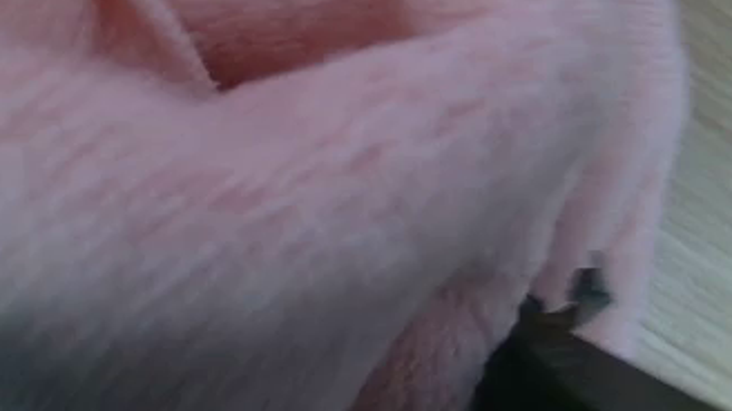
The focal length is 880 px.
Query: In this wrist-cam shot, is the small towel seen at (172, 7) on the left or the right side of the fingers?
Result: left
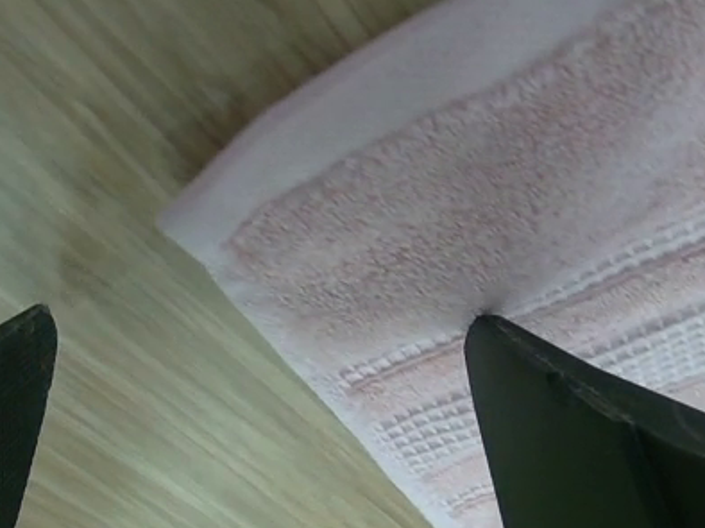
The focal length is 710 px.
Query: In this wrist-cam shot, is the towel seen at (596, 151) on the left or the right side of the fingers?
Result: right
